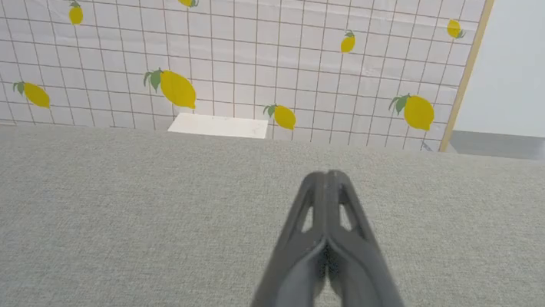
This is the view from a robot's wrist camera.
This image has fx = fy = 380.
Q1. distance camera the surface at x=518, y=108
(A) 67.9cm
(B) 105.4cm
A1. B

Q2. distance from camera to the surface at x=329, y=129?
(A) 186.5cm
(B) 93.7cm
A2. B

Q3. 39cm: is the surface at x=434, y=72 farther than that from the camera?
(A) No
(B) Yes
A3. B

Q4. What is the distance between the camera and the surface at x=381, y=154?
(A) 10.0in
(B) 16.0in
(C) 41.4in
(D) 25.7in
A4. B

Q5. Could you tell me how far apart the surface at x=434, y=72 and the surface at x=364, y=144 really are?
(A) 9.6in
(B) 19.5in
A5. A

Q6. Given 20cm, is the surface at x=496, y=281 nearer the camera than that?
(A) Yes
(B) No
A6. B

